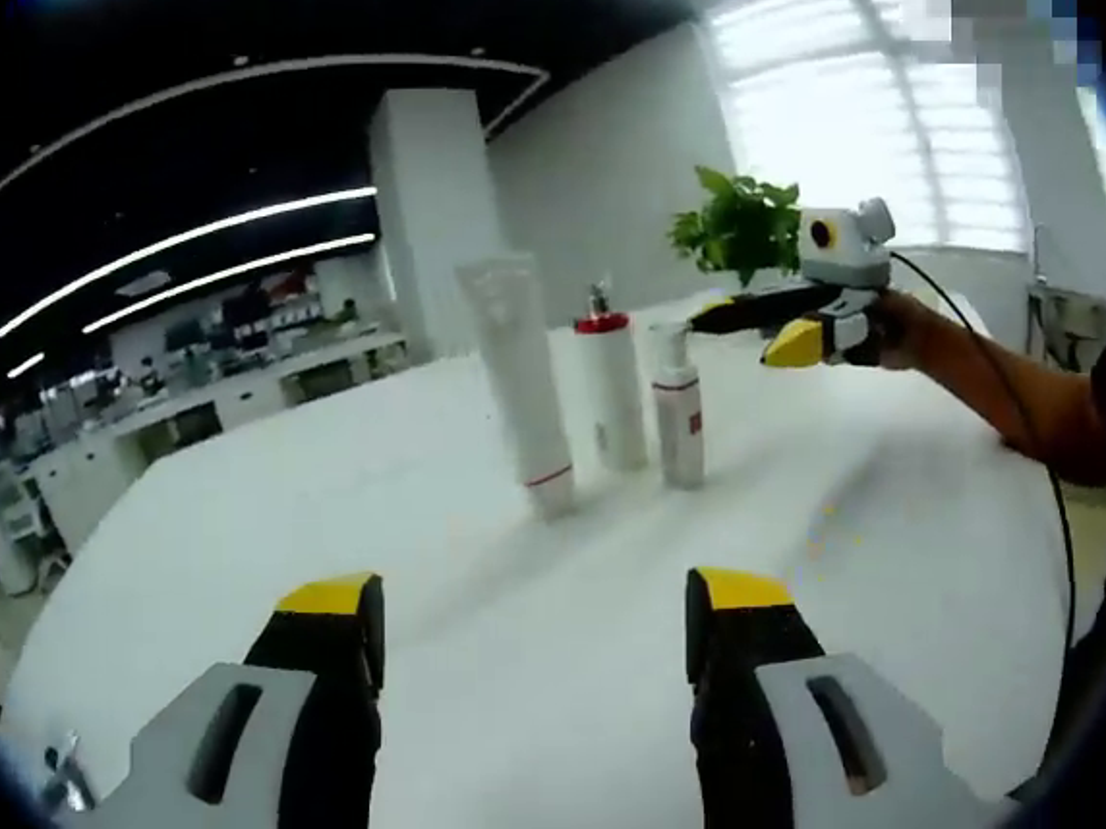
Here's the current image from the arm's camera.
Turn this photo 90° to the right: does the white tube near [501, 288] end up below or above the small bottle near [677, 393]?
Options: below | above
Answer:
above
In a mirror-image copy of the picture, is the white tube farther right than the small bottle near [677, 393]?
Options: no | yes
Answer:
yes
